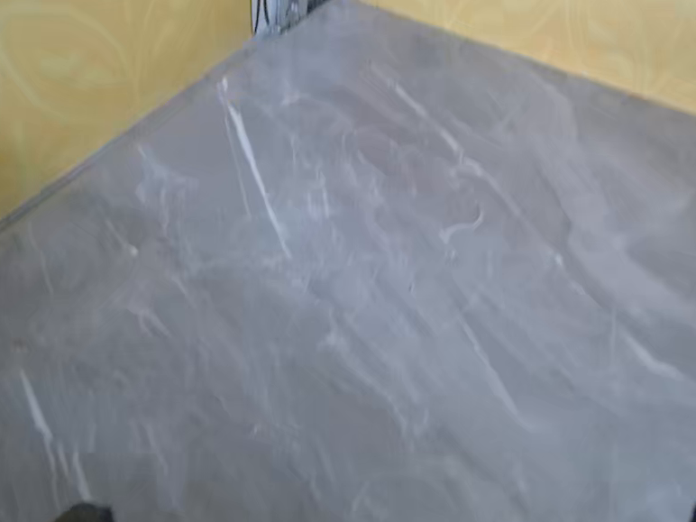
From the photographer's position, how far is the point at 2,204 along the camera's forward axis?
34.8 centimetres

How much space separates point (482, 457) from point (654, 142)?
289 mm

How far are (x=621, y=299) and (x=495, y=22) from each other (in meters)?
0.30

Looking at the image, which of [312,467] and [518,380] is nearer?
[312,467]

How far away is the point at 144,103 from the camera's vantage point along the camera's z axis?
42.7 centimetres

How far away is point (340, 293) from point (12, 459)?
5.32 inches

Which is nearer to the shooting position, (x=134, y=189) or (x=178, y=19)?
(x=134, y=189)

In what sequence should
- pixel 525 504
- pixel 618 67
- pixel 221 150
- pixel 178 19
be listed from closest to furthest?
1. pixel 525 504
2. pixel 221 150
3. pixel 178 19
4. pixel 618 67

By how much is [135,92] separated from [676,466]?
0.38 meters

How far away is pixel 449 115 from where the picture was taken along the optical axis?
40.3 cm

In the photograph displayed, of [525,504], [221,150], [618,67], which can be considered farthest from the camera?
[618,67]

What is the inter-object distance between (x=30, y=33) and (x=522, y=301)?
0.28 metres

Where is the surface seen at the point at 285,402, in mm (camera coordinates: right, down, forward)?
(-23, 50, 241)

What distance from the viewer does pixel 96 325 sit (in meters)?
0.26

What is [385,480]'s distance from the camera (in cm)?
22.4

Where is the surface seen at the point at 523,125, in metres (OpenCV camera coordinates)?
(0.124, -0.089, 0.406)

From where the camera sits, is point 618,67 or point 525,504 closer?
point 525,504

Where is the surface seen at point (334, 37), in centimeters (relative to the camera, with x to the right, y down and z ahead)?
(-0.8, -16.6, 46.1)

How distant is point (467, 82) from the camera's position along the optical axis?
1.442ft

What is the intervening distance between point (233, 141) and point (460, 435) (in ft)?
0.66

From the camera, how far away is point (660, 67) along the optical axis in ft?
1.56

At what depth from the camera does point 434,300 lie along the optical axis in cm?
28.5

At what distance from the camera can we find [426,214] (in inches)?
12.92
